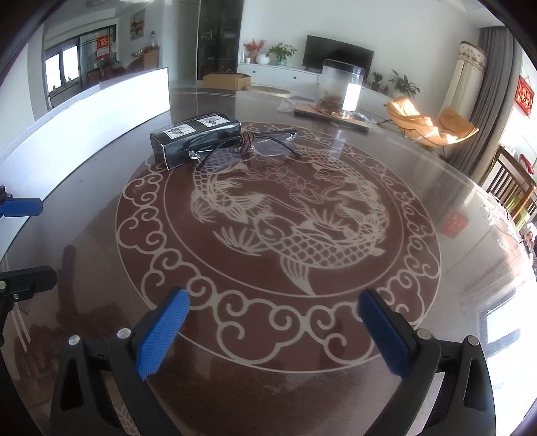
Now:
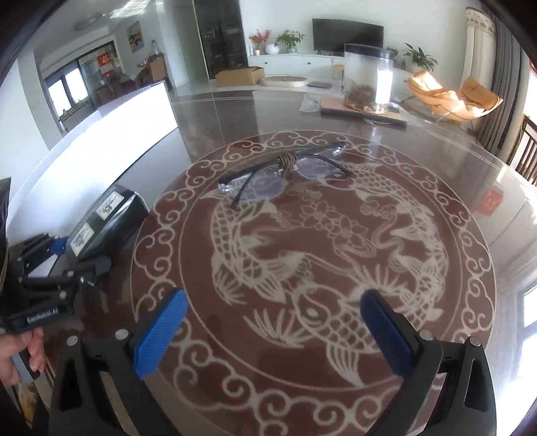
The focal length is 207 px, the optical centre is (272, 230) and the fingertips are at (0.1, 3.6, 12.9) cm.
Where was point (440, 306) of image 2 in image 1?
[381, 246]
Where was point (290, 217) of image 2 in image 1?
[257, 173]
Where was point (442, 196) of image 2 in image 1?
[388, 179]
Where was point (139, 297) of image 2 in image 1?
[123, 220]
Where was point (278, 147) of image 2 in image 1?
[254, 131]
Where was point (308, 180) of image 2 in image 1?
[276, 154]
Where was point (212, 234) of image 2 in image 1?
[194, 178]
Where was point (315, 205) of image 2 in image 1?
[278, 168]
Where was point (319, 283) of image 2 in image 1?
[275, 214]
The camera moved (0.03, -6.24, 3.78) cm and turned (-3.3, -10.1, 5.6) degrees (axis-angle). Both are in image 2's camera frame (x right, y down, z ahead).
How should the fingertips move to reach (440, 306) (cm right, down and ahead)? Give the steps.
Same point in image 1: (381, 246)
Lens distortion: too large to triangulate
Depth ≈ 10.9 cm
Right of the camera ≈ 12.7 cm
Down from the camera ≈ 5.7 cm
From the fingertips = (right, down, depth) - fingertips = (12.7, 5.7, 10.9) - (0.1, 3.6, 12.9) = (12.6, 2.1, -2.0) cm
Would closing now pinch that exact spot? no
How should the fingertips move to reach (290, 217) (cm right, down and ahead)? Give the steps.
Same point in image 1: (257, 173)
Lens distortion: small
Without the rotation = (257, 173) rotated by (3.3, 10.1, -5.6) degrees = (287, 160)
Shift in y = 160 - 217 = -57 px
Pixels from centre = 160 - 230 = -70 px
Depth = (focal length × move down - pixels from centre × move ahead) / shift = (207 × (-6.24) - (-70) × 3.78) / (-57) = (-1291.68 - (-264.6)) / (-57) = -1027.08 / (-57) = 18.0 cm
Right of the camera = (x - centre x) × depth / focal length = (290 - 272) × 18.0 / 207 = 1.6 cm
Down from the camera = (y - centre y) × depth / focal length = (217 - 230) × 18.0 / 207 = -1.1 cm
From the fingertips = (right, down, depth) - fingertips = (1.6, -1.1, 18.0) - (0.1, 3.6, 12.9) = (1.5, -4.7, 5.1) cm
Would closing now pinch that exact spot? no
